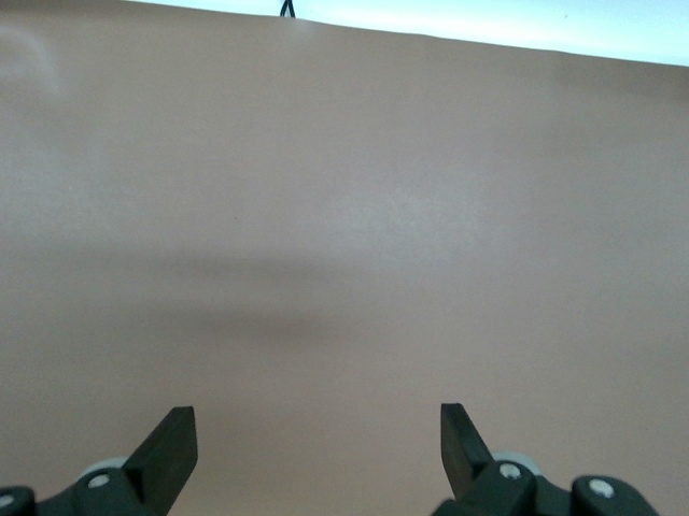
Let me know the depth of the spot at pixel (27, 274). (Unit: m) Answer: 0.59 meters
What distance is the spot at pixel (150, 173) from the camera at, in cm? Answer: 59 centimeters
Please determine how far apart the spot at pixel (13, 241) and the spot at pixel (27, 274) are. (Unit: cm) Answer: 5 centimeters
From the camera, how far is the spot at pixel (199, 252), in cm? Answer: 60 centimeters
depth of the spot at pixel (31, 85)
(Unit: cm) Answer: 58 centimeters
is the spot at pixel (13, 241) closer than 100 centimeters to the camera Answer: yep
